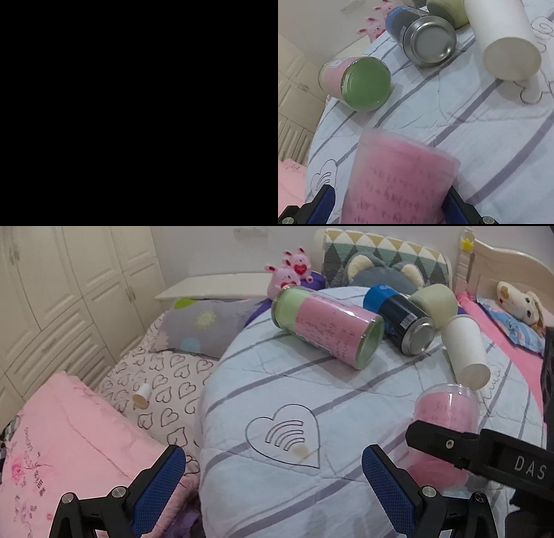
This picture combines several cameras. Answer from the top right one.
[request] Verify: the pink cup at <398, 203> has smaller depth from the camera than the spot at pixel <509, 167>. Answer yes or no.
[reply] Yes
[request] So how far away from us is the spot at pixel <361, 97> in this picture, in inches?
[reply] ~7.4 inches
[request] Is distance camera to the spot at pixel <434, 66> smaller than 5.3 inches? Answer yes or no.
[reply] No
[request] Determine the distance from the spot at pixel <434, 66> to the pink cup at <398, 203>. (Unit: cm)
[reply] ~16.4 centimeters
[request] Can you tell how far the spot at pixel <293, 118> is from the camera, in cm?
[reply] ~144.3 centimeters
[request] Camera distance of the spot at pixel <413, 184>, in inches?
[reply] ~3.1 inches
